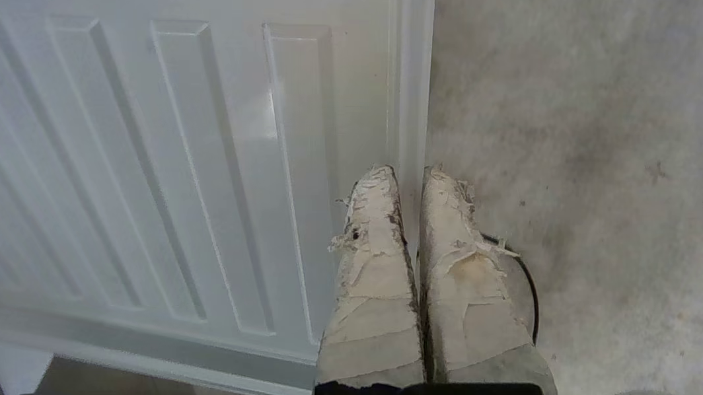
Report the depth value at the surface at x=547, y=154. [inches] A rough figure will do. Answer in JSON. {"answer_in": 23}
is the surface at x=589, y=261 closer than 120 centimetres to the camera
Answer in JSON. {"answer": true}
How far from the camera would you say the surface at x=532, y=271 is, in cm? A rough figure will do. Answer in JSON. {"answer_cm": 57}
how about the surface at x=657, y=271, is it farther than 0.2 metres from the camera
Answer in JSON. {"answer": true}
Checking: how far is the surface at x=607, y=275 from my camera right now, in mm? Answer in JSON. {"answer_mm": 562}
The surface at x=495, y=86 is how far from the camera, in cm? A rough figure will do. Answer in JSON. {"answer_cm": 61}
